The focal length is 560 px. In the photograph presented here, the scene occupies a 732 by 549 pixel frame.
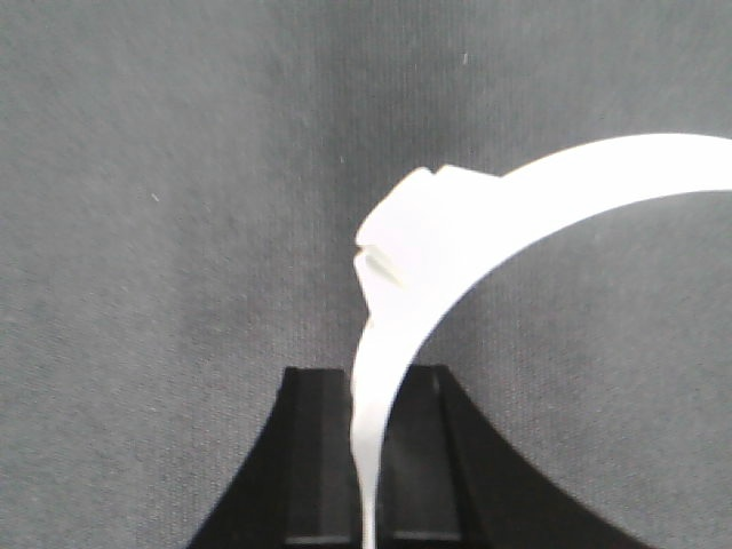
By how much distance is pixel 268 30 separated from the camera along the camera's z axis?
0.255 m

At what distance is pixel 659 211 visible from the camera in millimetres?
237

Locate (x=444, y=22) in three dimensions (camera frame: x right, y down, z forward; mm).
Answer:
(35, -102, 248)

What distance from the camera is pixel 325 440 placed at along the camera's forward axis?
0.304ft

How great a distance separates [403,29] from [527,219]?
181mm

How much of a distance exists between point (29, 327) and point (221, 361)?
0.091 m

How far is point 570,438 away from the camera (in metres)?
0.239

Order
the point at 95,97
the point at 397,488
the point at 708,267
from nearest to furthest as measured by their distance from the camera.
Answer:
the point at 397,488 < the point at 708,267 < the point at 95,97

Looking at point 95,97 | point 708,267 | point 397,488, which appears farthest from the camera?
point 95,97

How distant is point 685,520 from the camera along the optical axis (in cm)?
23.4

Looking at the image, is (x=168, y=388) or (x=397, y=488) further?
(x=168, y=388)

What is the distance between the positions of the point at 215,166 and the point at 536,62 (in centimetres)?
14.8

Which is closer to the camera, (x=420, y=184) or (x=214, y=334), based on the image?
(x=420, y=184)

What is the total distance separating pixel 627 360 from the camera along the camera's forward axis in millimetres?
237

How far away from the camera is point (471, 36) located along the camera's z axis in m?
0.247

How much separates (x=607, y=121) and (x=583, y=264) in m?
0.062

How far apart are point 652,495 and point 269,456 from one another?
0.209 m

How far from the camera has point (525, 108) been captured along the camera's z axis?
0.244 metres

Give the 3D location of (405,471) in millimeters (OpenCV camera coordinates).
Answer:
(6, 34, 89)

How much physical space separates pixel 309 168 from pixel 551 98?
109 millimetres

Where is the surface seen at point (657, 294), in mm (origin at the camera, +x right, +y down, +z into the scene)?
(121, 16, 237)

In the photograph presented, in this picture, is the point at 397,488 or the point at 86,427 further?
the point at 86,427

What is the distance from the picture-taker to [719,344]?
23.4cm
